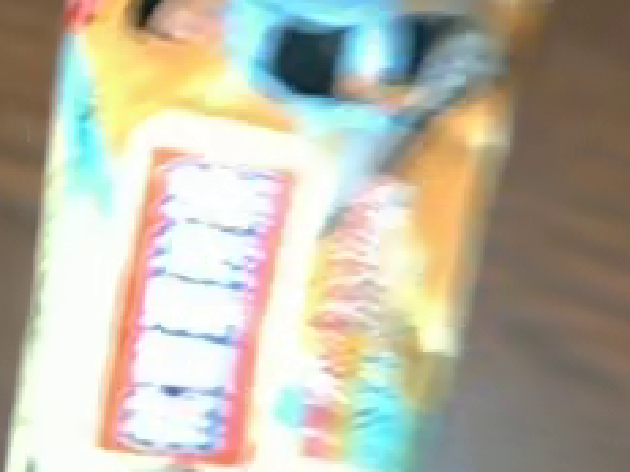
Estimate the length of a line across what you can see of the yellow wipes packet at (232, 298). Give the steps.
Real size ≈ 11.6 cm
Endpoints: (39, 264), (458, 339)
Apparent size = √((458 − 39)² + (339 − 264)²) = 426 px
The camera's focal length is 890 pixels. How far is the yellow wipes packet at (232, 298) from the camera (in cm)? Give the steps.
Depth = focal length × real size / apparent size = 890 × 11.6 / 426 = 24.2 cm
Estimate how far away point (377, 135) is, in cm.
22.2
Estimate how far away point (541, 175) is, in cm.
24.3
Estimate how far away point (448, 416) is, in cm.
24.9
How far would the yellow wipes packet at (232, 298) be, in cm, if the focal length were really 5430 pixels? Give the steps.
Depth = focal length × real size / apparent size = 5430 × 11.6 / 426 = 147.9 cm
